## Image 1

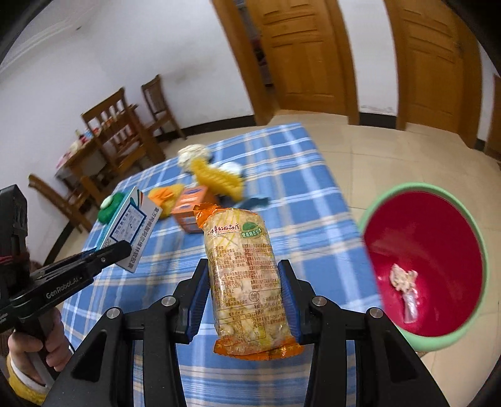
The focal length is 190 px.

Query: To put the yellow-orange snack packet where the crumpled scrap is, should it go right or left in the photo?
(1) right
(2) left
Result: 1
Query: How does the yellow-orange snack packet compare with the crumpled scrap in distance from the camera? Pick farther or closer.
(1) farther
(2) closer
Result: 2
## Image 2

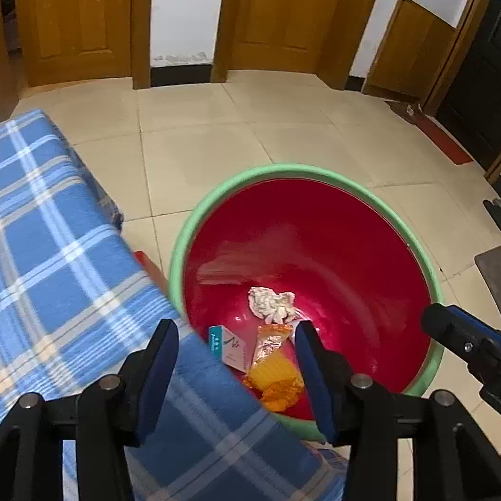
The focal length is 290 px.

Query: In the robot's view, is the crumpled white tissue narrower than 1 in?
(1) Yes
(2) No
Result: 2
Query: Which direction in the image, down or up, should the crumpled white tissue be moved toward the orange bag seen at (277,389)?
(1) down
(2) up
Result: 1
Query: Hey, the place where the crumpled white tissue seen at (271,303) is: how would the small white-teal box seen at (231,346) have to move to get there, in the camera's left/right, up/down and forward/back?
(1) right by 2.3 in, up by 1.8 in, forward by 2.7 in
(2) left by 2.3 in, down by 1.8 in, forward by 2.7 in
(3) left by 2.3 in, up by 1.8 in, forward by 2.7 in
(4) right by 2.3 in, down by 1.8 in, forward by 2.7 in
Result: 1
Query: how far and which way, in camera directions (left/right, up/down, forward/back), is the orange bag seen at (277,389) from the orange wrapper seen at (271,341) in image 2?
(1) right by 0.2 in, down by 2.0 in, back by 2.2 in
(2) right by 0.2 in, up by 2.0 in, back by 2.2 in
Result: 1
